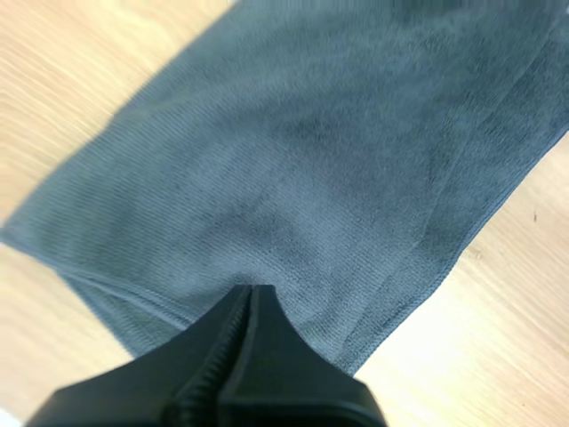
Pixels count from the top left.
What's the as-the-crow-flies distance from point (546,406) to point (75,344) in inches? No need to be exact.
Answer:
About 12 inches
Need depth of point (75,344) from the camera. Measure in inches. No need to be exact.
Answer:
About 8 inches
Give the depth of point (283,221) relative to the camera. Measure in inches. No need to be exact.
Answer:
About 8 inches
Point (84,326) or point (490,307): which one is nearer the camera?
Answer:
Point (84,326)
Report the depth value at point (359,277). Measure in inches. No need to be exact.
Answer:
About 8 inches
